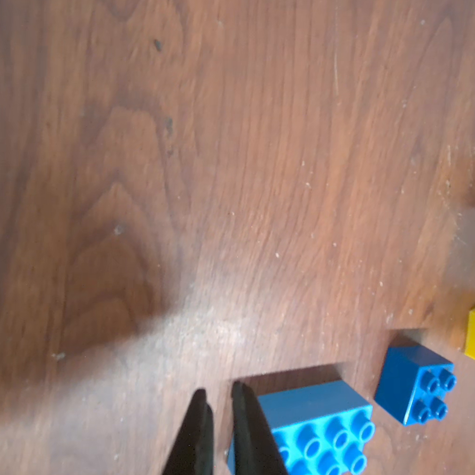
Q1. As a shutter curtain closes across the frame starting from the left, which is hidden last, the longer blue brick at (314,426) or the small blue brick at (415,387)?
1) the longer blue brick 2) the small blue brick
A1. 2

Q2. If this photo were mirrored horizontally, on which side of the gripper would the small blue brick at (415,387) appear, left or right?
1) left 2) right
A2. 1

